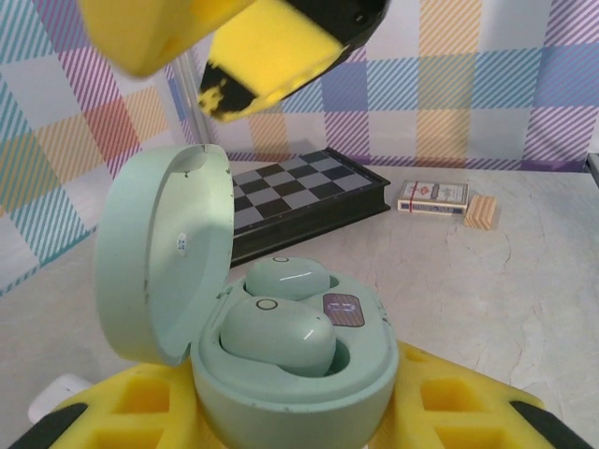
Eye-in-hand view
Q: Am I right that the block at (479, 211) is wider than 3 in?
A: No.
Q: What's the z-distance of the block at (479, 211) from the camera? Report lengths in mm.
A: Roughly 461 mm.
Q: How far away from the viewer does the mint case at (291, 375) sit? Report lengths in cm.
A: Roughly 5.7 cm.
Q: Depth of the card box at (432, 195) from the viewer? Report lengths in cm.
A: Roughly 50.1 cm.
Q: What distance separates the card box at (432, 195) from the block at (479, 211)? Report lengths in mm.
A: Roughly 64 mm.
